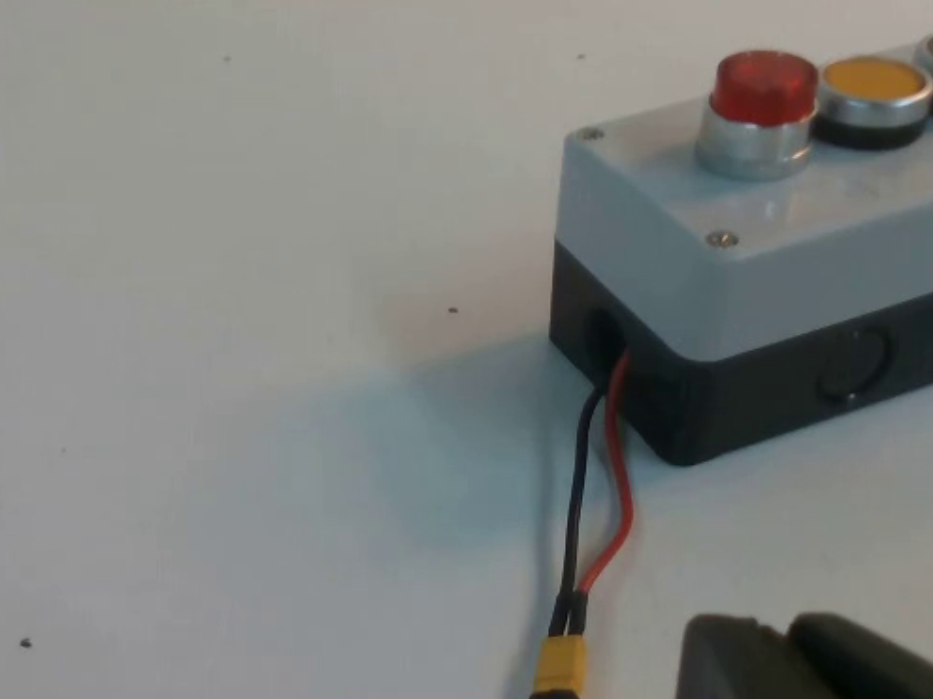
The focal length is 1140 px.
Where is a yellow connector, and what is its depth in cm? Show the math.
Location: (566, 652)
Edges: (540, 663), (587, 665)
Size in the image = √((587 − 540)² + (665 − 663)²) = 47 px
Real size ≈ 1.0 cm
Depth = focal length × real size / size in the image = 1140 × 1.0 / 47 = 24.3 cm
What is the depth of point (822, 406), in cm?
31.3
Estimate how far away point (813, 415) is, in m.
0.31
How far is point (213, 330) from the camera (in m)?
0.37
